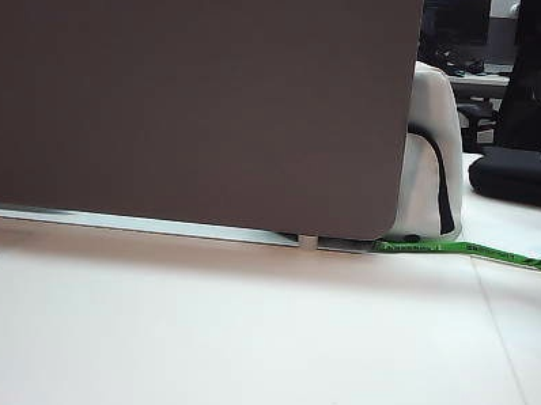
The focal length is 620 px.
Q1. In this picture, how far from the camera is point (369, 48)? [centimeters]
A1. Roughly 66.0 centimeters

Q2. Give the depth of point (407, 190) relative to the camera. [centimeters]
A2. Roughly 75.4 centimeters

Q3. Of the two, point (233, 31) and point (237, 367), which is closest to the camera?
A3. Point (237, 367)

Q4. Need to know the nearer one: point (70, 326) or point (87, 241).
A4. Point (70, 326)

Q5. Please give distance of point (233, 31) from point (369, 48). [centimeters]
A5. Roughly 14.5 centimeters

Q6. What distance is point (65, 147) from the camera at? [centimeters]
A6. Roughly 75.6 centimeters

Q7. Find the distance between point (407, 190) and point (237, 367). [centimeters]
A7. Roughly 36.2 centimeters

